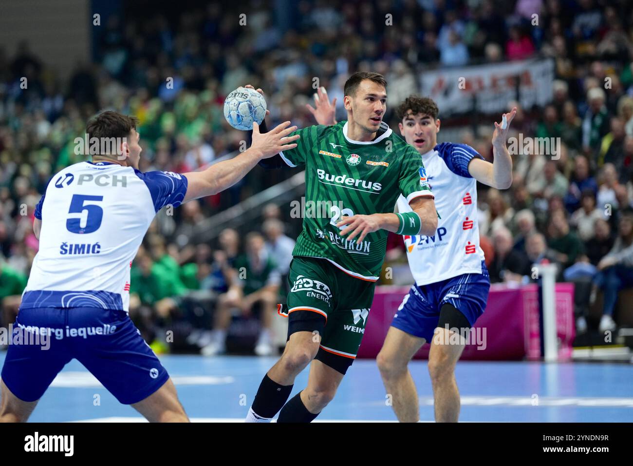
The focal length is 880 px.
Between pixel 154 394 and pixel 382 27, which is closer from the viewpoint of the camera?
pixel 154 394

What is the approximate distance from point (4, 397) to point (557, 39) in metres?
13.9

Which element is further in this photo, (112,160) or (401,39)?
(401,39)

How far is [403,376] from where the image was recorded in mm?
6910

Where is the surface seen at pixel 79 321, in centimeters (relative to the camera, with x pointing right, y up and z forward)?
(-132, -49, 488)

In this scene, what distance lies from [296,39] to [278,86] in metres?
2.28

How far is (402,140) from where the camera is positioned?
6586mm

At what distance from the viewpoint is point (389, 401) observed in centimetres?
718

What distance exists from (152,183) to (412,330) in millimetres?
2616

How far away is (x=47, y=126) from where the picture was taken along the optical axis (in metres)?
24.5

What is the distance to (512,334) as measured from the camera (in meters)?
13.4

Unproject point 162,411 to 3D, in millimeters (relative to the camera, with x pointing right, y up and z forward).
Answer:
(-860, -999, 4934)

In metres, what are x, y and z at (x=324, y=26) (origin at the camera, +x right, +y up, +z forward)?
(0.20, 5.33, 22.80)

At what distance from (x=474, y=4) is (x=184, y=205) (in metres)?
7.80

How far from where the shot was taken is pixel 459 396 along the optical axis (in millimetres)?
6594

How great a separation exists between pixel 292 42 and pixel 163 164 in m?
4.99

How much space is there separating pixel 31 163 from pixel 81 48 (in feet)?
21.2

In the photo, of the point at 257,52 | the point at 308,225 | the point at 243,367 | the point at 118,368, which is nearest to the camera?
the point at 118,368

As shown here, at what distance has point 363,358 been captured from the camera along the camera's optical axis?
1455cm

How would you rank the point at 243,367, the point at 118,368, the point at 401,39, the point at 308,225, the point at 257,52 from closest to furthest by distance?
the point at 118,368 < the point at 308,225 < the point at 243,367 < the point at 401,39 < the point at 257,52

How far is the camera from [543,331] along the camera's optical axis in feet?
43.4

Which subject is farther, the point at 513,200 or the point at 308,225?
the point at 513,200

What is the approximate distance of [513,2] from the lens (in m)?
19.1
